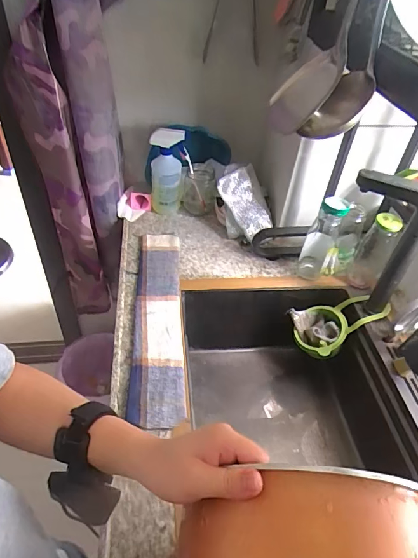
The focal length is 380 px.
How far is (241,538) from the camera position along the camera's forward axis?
0.267 meters

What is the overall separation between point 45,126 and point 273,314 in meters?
0.641

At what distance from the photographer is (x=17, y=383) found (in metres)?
0.370

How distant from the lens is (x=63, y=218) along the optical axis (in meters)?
0.927

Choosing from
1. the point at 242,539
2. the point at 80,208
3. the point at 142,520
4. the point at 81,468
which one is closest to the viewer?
the point at 242,539

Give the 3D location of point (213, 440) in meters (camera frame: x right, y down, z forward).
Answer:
(0.003, 0.129, 0.300)

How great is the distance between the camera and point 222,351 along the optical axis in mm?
900

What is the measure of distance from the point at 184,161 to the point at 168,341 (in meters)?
0.464

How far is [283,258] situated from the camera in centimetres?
85.9

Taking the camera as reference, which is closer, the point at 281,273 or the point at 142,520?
the point at 142,520

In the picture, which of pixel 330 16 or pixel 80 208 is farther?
pixel 80 208

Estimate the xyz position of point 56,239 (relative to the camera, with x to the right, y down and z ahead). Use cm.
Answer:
(-41.1, -10.5, 101.2)

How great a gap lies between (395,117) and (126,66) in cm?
69.2

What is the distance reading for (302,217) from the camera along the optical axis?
2.835 ft

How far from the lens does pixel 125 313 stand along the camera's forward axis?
712 mm

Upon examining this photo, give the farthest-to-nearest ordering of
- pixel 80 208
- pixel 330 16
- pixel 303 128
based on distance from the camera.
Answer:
pixel 80 208 → pixel 330 16 → pixel 303 128

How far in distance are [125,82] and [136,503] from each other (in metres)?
1.022

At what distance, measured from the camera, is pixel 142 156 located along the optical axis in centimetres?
103.4

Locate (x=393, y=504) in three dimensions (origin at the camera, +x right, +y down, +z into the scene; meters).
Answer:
(0.132, 0.161, 0.270)

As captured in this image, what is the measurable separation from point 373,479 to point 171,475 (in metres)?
0.149

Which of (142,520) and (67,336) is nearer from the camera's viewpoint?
(142,520)

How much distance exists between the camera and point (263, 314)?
883 mm

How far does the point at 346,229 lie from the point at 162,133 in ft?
1.497
